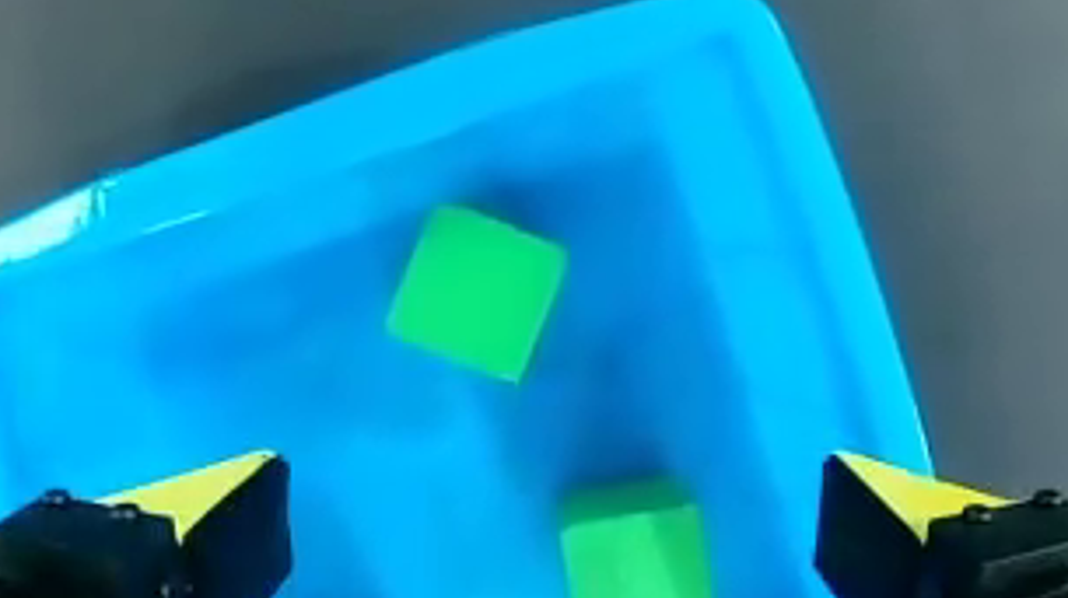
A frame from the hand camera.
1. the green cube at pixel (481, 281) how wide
About 2.9 centimetres.
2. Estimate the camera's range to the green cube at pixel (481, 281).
Roughly 14.7 centimetres.
